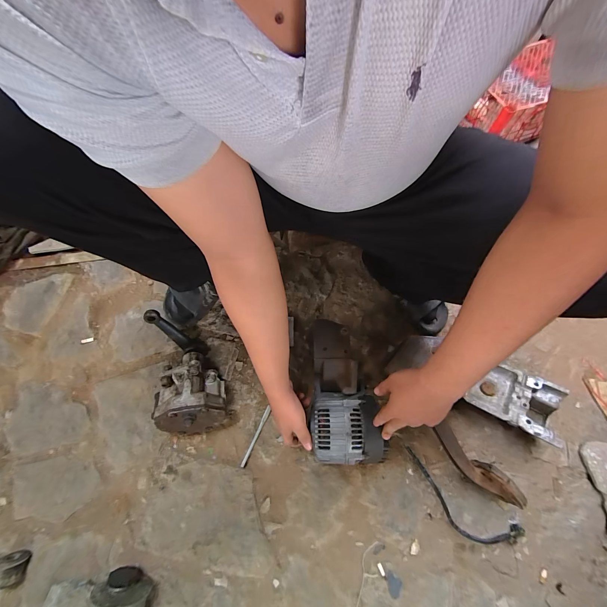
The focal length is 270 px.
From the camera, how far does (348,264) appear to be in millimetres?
774

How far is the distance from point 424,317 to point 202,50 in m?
0.659

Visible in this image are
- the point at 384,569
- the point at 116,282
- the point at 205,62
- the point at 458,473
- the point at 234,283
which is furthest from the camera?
the point at 116,282

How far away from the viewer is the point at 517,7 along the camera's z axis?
0.161m

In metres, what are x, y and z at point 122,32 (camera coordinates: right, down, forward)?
(-0.105, -0.158, 0.156)

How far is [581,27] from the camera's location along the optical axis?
0.156 metres

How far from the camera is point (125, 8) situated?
0.147m

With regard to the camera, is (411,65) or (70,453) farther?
(70,453)

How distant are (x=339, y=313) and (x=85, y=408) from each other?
634 mm

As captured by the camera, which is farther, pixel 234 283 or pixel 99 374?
pixel 99 374

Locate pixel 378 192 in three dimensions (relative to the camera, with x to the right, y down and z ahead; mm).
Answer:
(97, -144, 347)

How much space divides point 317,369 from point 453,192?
0.402 metres

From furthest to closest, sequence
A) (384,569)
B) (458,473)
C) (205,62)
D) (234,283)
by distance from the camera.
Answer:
(458,473) > (384,569) > (234,283) > (205,62)

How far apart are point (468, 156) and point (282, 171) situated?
0.801ft

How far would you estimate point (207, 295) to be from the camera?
63.7cm

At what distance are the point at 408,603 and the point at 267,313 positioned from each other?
62.3 centimetres

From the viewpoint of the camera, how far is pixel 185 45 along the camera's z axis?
0.555 ft

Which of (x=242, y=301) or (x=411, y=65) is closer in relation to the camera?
(x=411, y=65)

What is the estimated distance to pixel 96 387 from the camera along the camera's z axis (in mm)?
619

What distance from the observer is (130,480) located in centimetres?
57.4

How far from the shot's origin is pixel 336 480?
0.596m

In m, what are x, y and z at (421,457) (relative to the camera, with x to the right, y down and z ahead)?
(0.275, 0.358, 0.622)

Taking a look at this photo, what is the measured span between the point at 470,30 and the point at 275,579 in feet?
2.660
